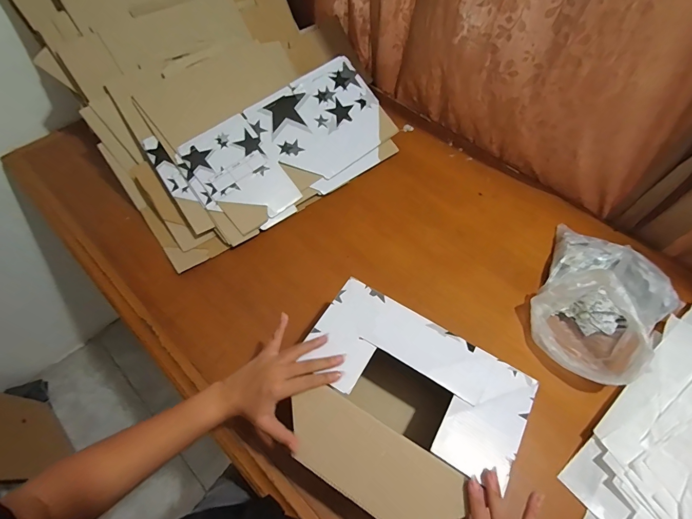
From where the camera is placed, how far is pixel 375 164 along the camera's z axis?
0.75 m

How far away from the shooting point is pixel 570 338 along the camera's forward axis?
22.60 inches

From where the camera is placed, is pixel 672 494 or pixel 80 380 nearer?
pixel 672 494

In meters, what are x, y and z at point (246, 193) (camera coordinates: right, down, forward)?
(-0.186, -0.124, 0.656)

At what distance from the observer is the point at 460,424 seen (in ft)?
1.34

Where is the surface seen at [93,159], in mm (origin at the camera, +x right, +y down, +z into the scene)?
(-538, -214, 746)

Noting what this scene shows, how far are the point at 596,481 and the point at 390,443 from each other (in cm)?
29.7

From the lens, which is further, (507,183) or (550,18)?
(507,183)

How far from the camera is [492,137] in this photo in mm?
755

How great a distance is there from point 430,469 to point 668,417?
37.9 cm

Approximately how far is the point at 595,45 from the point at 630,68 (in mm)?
60

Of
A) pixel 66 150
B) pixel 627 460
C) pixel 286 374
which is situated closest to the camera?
pixel 286 374

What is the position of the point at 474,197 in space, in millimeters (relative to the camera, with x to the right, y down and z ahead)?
(265, -129, 724)

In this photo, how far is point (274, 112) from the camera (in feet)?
2.28

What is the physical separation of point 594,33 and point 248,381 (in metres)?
0.66

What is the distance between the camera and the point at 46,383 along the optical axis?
1.17 m

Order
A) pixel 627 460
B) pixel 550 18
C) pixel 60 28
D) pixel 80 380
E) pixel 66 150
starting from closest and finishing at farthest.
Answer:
pixel 627 460
pixel 550 18
pixel 60 28
pixel 66 150
pixel 80 380

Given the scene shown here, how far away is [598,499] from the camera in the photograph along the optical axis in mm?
452

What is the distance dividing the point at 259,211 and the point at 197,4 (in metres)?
0.43

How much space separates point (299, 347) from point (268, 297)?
0.20 meters

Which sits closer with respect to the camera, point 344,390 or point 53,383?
point 344,390

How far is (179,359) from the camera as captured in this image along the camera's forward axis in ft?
1.76

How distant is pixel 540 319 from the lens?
56.8 cm
